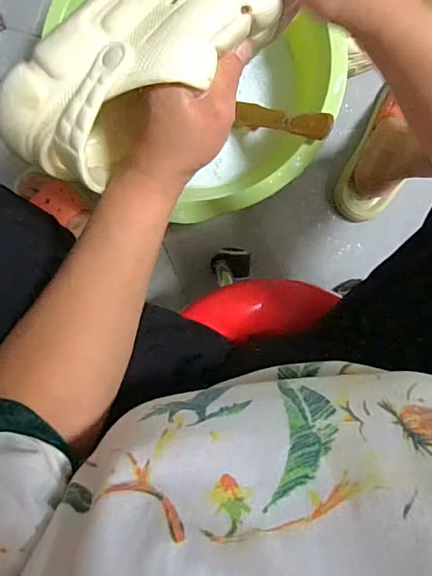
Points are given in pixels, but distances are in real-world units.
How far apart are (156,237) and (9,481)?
0.159 meters

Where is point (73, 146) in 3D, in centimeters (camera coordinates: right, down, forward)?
(-8.9, -8.9, 27.0)

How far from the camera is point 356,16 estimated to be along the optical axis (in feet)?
0.793

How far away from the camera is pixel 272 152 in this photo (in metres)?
0.658

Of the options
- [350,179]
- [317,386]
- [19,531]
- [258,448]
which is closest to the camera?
[19,531]

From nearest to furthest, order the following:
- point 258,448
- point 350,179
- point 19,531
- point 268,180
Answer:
point 19,531, point 258,448, point 268,180, point 350,179

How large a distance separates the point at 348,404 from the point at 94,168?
0.240 meters

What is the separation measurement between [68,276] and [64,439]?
0.330ft

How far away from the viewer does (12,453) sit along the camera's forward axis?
25.9cm

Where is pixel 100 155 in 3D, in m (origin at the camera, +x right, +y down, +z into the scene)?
(-0.092, -0.106, 0.343)

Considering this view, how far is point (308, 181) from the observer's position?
68.8cm

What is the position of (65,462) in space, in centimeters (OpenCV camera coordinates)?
(-8.8, 9.9, 28.7)

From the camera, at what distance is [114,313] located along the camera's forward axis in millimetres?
311

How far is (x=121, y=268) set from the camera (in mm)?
307

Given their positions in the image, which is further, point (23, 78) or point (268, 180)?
point (268, 180)

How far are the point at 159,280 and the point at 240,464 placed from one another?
501 mm

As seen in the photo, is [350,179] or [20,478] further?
[350,179]

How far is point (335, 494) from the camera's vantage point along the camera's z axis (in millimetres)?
230

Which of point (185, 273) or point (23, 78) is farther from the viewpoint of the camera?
point (185, 273)

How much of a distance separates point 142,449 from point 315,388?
0.342 ft

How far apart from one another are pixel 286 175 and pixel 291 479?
0.382 metres

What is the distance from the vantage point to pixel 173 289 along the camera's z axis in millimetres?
737

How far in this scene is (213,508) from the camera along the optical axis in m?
0.231
